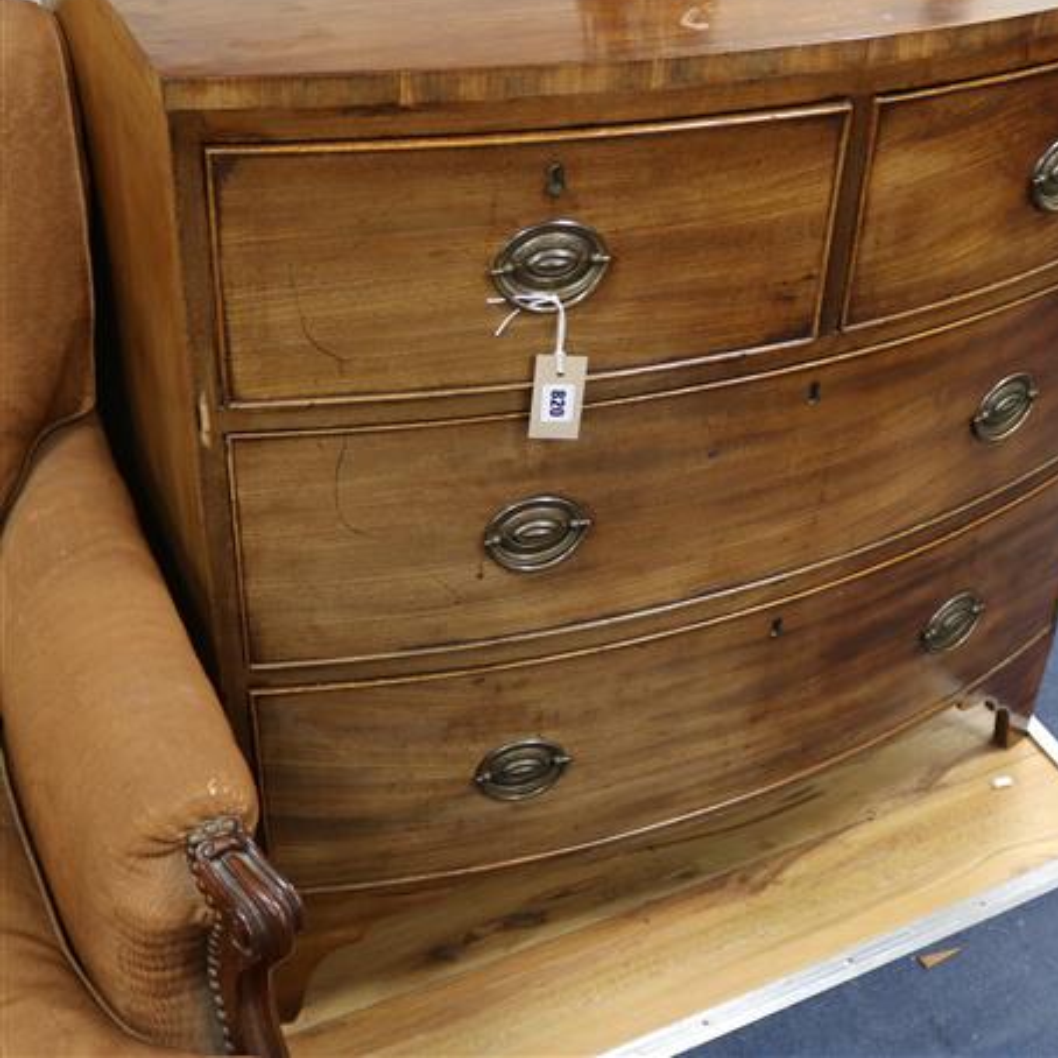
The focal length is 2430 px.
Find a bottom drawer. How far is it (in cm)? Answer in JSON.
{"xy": [646, 714], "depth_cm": 201.1}
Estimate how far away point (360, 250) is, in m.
1.66
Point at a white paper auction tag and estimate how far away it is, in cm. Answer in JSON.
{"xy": [558, 397], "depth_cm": 177.2}
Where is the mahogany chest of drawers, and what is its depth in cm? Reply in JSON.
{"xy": [714, 269], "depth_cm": 177.3}
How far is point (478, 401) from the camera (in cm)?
176.0
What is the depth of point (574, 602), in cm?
190.0
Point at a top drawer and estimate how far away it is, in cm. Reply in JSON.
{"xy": [483, 213], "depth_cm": 167.6}
